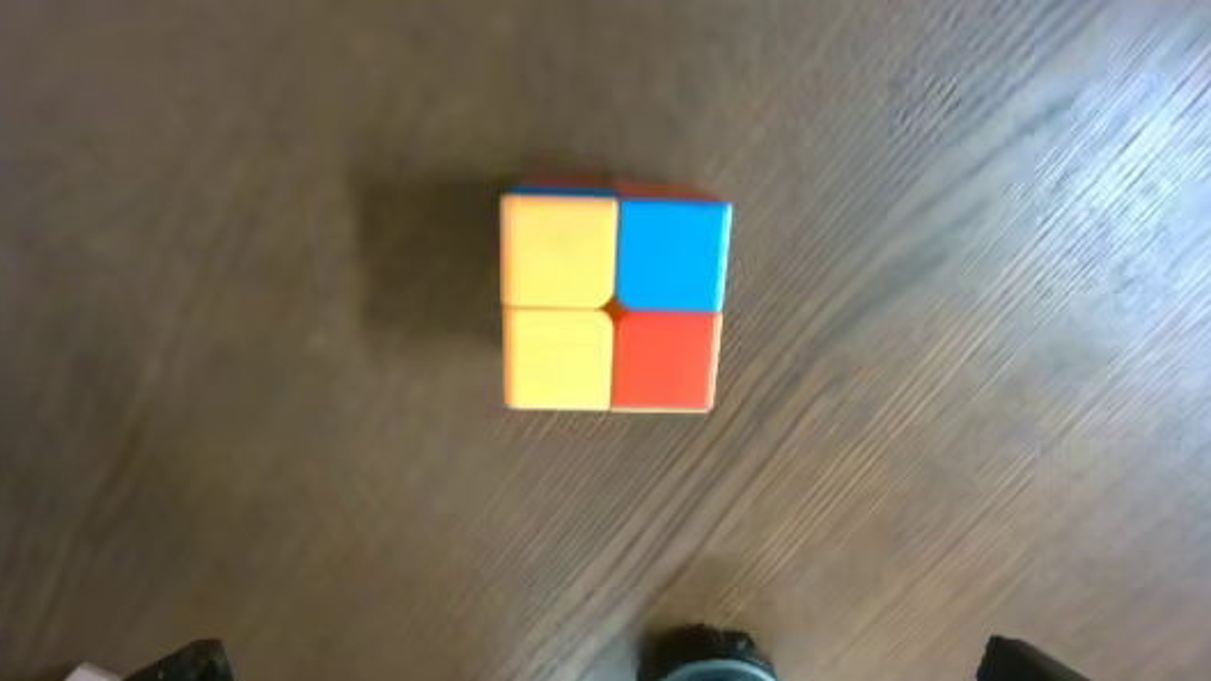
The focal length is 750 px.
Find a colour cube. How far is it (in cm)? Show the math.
Location: (611, 248)
Edges: (503, 298), (721, 298)
Apparent size = 721 - 503 = 218 px
Real size ≈ 4.9 cm
Distance from the camera = focal length * real size / apparent size = 750 * 4.9 / 218 = 16.9 cm
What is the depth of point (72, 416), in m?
0.230
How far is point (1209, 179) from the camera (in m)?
0.210
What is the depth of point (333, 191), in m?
0.207
